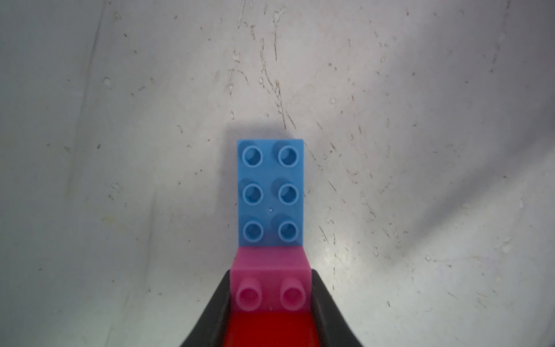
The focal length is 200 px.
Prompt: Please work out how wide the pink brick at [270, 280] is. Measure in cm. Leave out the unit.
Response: 3.2

